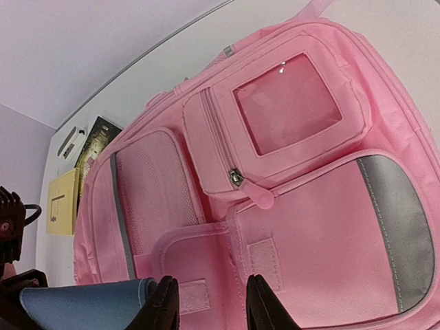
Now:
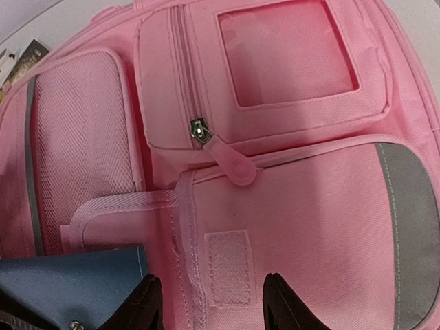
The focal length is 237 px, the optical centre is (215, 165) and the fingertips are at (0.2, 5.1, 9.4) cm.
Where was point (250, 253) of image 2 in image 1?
[275, 253]
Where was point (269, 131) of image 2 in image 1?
[281, 168]
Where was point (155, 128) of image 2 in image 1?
[207, 180]
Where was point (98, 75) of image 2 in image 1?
[161, 148]
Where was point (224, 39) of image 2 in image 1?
[240, 107]
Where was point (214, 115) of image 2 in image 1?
[242, 164]
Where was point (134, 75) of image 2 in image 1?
[186, 145]
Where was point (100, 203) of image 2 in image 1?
[173, 233]
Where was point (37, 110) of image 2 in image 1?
[120, 176]
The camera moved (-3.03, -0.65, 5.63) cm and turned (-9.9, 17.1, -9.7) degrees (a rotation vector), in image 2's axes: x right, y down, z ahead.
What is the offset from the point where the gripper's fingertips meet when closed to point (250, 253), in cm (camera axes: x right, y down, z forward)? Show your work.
Same point in image 1: (275, 253)
Lens distortion: small
Corrected for the turn = (275, 253) rotated by (9.9, -17.1, 9.7) degrees = (191, 210)
Shift in x = 191 - 250 = -59 px
Pixels from centre = 191 - 215 = -24 px
Depth = (focal length * move right - pixels from centre * move ahead) / shift = (237 * (-3.03) - (-24) * 5.63) / (-59) = (-718.11 - (-135.12)) / (-59) = -582.99 / (-59) = 9.9 cm
Right of the camera ≈ 1.5 cm
Down from the camera ≈ 3.9 cm
Offset = (right, down, depth) - fingertips = (1.5, 3.9, 9.9) - (0.2, 5.1, 9.4) = (1.3, -1.2, 0.5) cm
Between the fingers? maybe
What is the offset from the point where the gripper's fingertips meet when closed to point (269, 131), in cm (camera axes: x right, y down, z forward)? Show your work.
Same point in image 1: (281, 168)
Lens distortion: small
Corrected for the turn = (281, 168) rotated by (9.9, -17.1, 9.7) degrees = (211, 132)
Shift in x = 211 - 269 = -58 px
Pixels from centre = 211 - 215 = -4 px
Depth = (focal length * move right - pixels from centre * move ahead) / shift = (237 * (-3.03) - (-4) * 5.63) / (-58) = (-718.11 - (-22.52)) / (-58) = -695.59 / (-58) = 12.0 cm
Right of the camera = (x - centre x) * depth / focal length = (269 - 215) * 12.0 / 237 = 2.7 cm
Down from the camera = (y - centre y) * depth / focal length = (131 - 165) * 12.0 / 237 = -1.7 cm
Offset = (right, down, depth) - fingertips = (2.7, -1.7, 12.0) - (0.2, 5.1, 9.4) = (2.5, -6.8, 2.6) cm
Between the fingers? no
